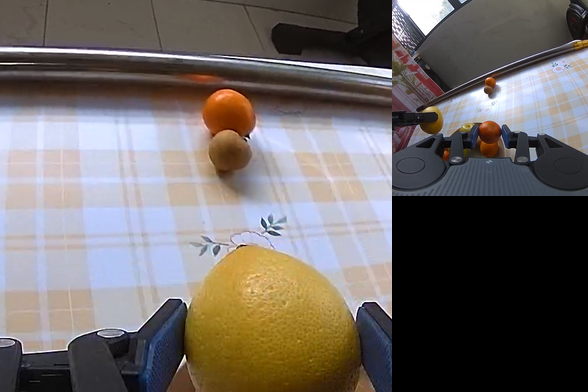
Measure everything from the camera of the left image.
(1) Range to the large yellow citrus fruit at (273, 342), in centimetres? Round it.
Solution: Around 12 cm
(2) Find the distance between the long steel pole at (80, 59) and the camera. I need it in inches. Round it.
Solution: Around 13 in
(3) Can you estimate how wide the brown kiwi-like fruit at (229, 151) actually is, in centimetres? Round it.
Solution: Around 3 cm
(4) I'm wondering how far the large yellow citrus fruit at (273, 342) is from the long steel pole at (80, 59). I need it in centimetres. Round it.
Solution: Around 29 cm
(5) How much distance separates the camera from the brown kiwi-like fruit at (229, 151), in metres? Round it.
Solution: Around 0.33 m
